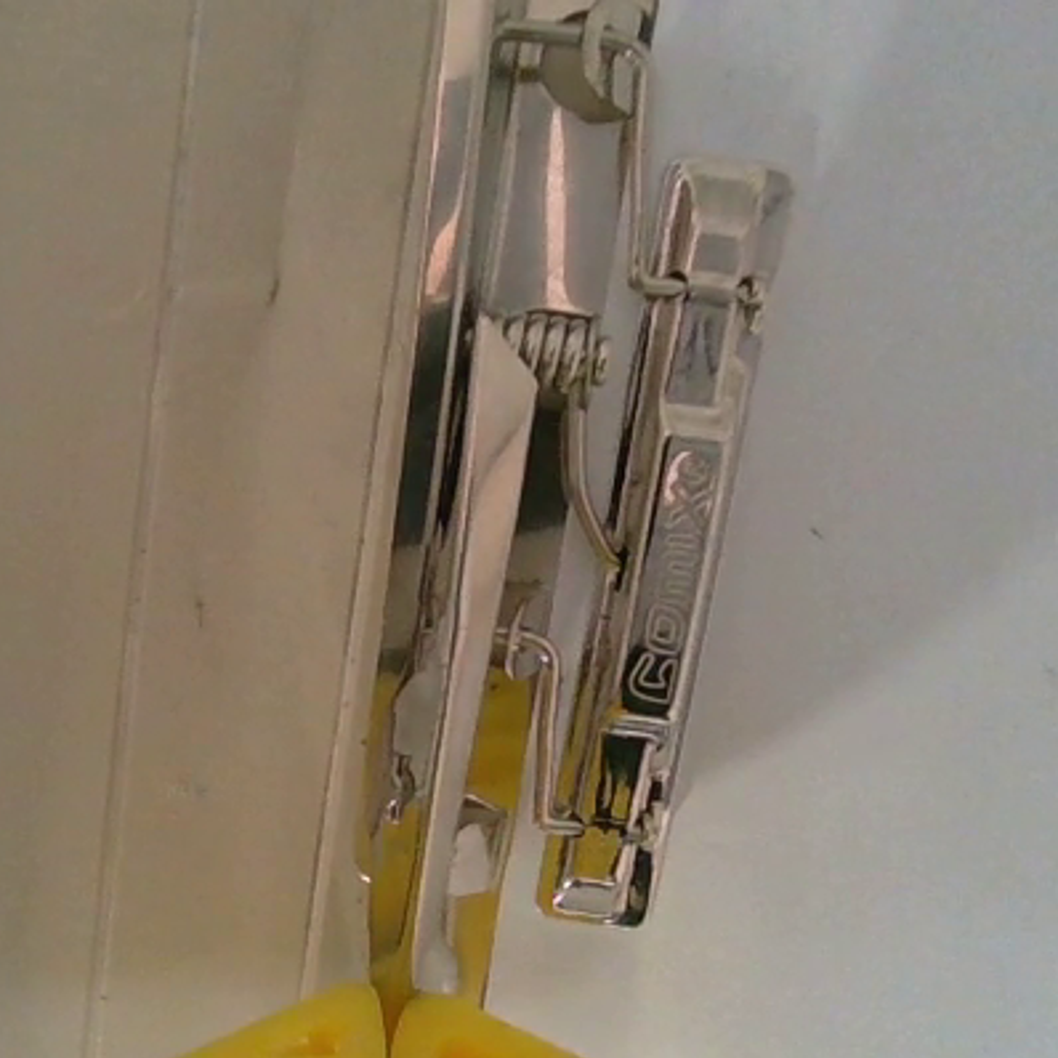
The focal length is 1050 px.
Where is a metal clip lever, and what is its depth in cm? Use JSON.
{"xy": [721, 211], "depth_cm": 9.0}
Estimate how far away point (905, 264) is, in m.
0.09
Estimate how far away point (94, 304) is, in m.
0.09
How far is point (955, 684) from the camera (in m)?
0.10
